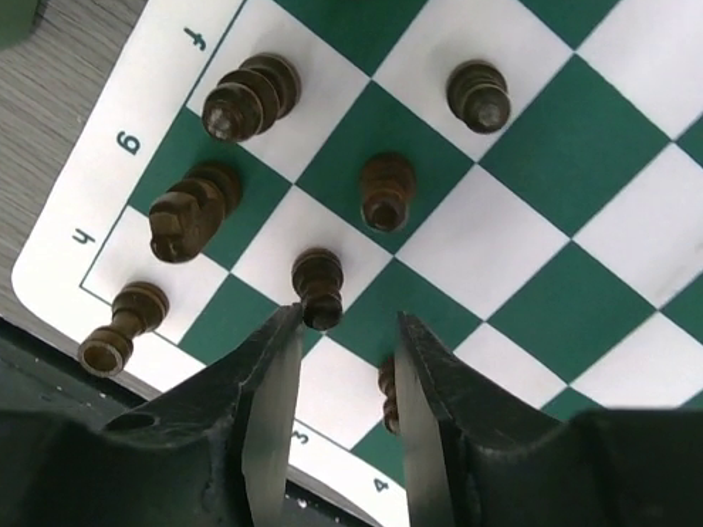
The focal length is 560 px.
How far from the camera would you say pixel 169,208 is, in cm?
About 13.1cm
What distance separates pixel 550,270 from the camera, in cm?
About 16.6cm
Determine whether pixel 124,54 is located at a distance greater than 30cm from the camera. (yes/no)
No
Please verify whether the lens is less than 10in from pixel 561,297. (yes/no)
Yes
